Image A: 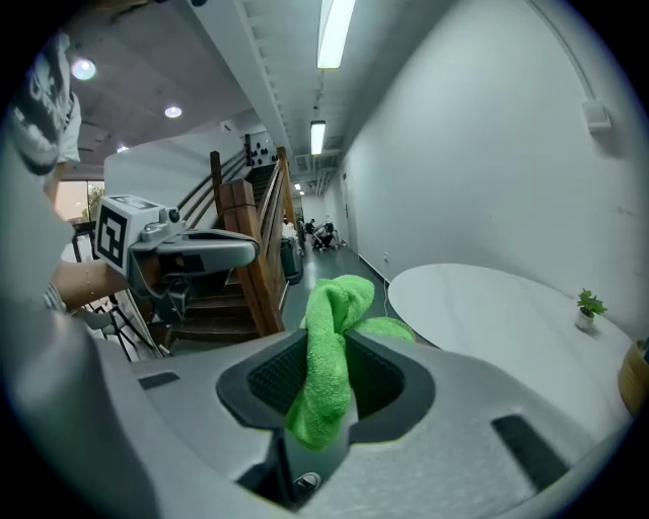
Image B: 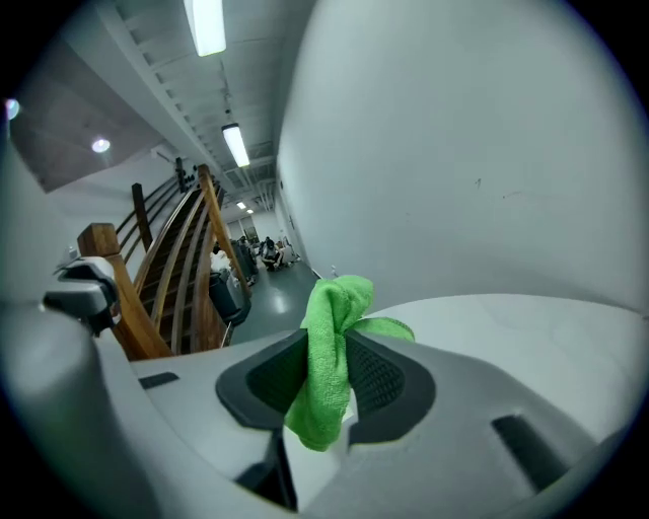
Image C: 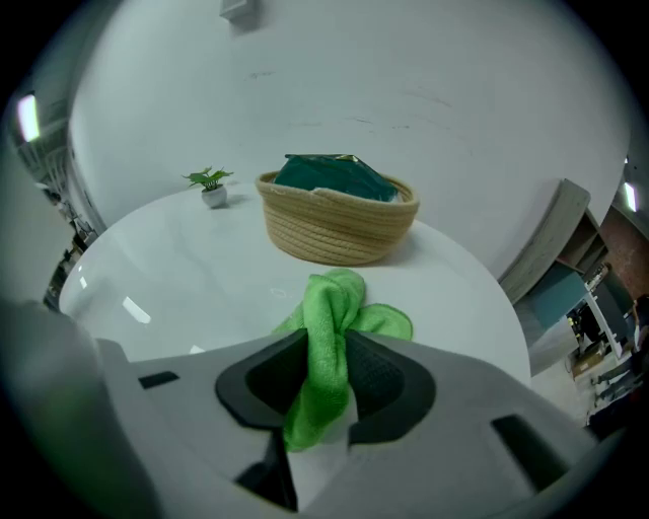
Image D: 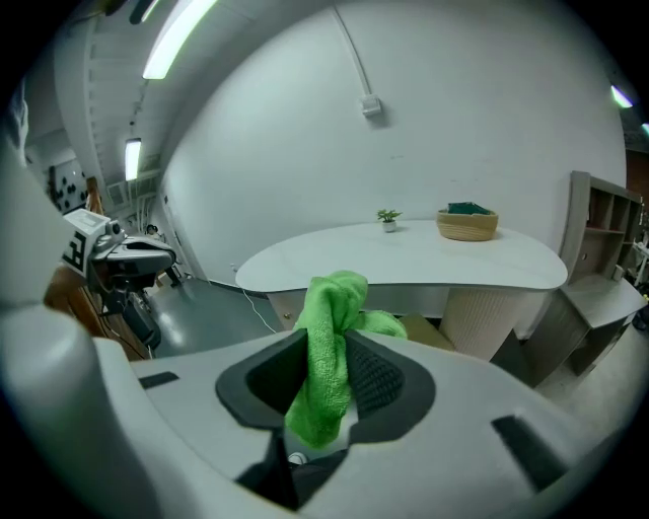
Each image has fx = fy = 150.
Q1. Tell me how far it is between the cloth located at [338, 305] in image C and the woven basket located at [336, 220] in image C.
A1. ~0.09m

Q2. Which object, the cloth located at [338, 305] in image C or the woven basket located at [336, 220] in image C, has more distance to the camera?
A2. The woven basket is more distant.

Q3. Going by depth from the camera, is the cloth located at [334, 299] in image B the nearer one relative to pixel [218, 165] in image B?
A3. Yes.

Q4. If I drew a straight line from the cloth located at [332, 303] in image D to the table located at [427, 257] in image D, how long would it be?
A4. Around 0.39m, point to point.

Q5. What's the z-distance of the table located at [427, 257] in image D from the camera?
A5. Estimated at 0.38m.

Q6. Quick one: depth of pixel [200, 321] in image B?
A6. Depth: 1.09m.

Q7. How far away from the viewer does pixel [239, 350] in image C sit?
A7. 0.06m.

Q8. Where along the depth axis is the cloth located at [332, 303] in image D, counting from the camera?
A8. 0.11m, roughly.

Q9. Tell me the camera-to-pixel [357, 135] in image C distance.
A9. Around 0.33m.

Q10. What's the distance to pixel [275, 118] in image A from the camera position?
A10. Around 1.68m.

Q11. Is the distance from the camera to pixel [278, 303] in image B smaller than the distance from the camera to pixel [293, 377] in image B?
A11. No.

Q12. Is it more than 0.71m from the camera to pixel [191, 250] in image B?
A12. Yes.

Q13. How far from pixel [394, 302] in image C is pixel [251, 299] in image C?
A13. Approximately 0.16m.

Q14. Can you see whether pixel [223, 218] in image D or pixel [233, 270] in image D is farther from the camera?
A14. Pixel [233, 270] in image D is further.

